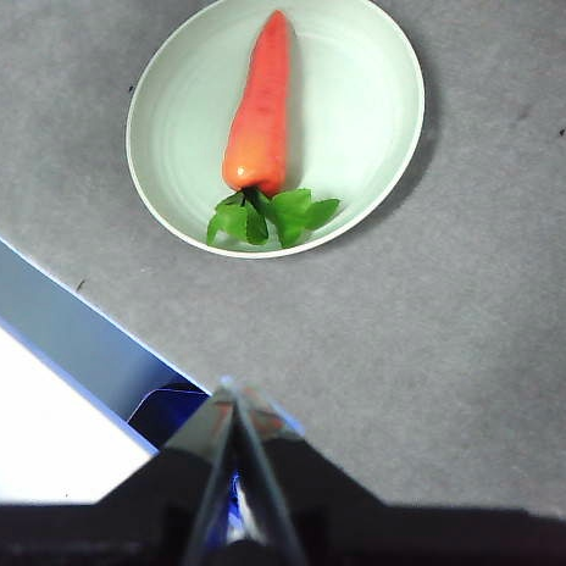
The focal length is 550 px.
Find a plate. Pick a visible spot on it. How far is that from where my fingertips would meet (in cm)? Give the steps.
Where the fingertips would meet: at (236, 397), depth ≈ 13.4 cm
Plate: at (355, 106), depth ≈ 37.4 cm
Forward = object depth − fingertip depth = 37.4 − 13.4 = 24.0 cm
Right of the fingertips ≈ 8.1 cm
Down from the fingertips ≈ -15.1 cm
Distance = √(forward² + right² + down²) = √(24.0² + 8.1² + (-15.1)²) = 29.5 cm
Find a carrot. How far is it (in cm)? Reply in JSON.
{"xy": [255, 155], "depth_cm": 34.5}
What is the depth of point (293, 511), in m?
0.08
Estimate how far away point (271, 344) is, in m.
0.35
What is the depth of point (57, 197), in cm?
42.1
